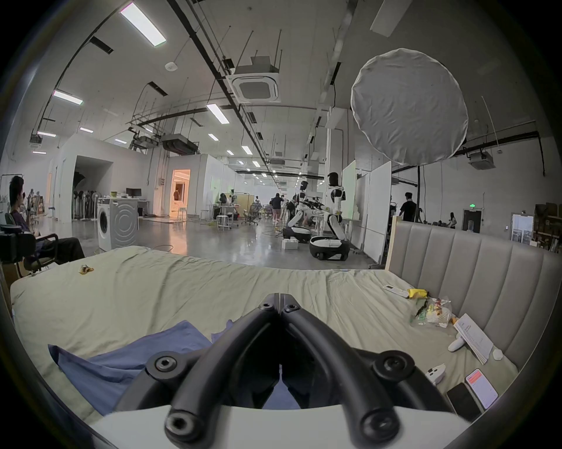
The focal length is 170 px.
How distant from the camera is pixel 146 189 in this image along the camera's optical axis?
5.69 meters

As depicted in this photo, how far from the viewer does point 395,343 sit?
336 millimetres

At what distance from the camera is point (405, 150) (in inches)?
33.99

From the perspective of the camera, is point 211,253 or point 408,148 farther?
point 211,253

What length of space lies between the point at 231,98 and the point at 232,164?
414.2 centimetres

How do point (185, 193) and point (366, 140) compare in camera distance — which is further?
point (185, 193)

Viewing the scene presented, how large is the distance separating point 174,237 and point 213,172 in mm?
4123

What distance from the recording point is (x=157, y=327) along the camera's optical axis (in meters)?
0.33

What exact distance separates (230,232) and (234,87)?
150.45 inches

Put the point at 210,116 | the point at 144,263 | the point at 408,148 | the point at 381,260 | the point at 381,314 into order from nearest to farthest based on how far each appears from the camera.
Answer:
1. the point at 381,314
2. the point at 144,263
3. the point at 408,148
4. the point at 381,260
5. the point at 210,116

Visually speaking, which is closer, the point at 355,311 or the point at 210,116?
the point at 355,311

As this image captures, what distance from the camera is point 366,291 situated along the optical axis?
0.69 meters

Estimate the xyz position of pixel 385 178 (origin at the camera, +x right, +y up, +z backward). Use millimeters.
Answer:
(1739, 766, -2344)

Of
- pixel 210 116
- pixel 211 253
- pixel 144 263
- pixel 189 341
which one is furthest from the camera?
pixel 210 116

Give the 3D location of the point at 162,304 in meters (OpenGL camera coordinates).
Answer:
(-0.415, -0.278, -0.441)

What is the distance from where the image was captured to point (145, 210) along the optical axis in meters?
5.65

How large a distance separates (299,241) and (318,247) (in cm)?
120.7

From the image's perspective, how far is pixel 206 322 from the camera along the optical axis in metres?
0.42

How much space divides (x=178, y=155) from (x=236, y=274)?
8037 mm

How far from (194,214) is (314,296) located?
6.93 meters

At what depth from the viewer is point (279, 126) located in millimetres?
6554

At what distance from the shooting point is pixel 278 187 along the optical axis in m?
6.96

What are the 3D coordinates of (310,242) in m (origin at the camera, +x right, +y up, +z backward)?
(0.536, -0.317, -2.982)
